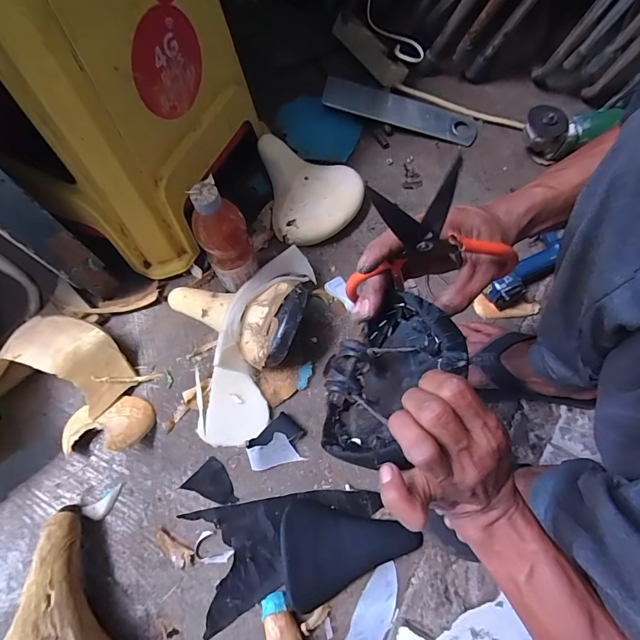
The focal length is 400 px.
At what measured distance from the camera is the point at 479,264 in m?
0.312

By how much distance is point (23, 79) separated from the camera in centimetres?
37.5

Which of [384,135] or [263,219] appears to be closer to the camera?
[263,219]

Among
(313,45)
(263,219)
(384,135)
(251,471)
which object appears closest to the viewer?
(251,471)

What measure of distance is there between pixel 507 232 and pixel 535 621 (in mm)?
291

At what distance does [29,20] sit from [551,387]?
2.308ft

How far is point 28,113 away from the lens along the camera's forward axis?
0.418 metres

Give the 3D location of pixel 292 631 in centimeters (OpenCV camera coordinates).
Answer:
(-3.3, 37.3, 47.5)

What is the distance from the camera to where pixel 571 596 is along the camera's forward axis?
273 millimetres

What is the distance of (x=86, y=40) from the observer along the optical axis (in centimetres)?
39.1

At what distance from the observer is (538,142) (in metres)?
0.726

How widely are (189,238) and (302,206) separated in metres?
0.193

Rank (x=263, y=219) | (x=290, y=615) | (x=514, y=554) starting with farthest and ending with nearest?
1. (x=263, y=219)
2. (x=290, y=615)
3. (x=514, y=554)

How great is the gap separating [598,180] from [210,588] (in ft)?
2.008

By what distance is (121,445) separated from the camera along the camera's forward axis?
53.3 centimetres

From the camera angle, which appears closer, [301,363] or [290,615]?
[290,615]

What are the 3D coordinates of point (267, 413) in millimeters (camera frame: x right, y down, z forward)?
(-77, 138, 584)

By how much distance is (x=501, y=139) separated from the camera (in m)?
0.793

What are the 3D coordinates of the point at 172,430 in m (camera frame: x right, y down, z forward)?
(-0.215, 0.162, 0.580)

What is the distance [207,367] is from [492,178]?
2.065 feet

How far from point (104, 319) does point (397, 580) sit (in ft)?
1.872

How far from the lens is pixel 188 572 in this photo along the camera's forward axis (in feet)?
1.692

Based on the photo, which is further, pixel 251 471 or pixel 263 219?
pixel 263 219
